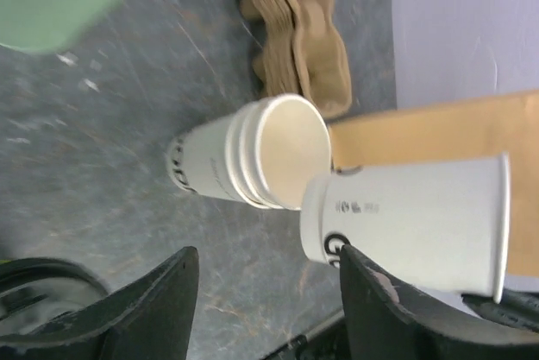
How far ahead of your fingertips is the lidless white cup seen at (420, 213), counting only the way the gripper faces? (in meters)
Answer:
~0.039 m
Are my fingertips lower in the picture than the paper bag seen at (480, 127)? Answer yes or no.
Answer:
Yes
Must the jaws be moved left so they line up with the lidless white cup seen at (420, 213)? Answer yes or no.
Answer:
No
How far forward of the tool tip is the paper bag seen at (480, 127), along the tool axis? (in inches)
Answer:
~10.2 in
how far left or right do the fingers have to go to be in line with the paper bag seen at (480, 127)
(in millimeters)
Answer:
Right by 242 mm
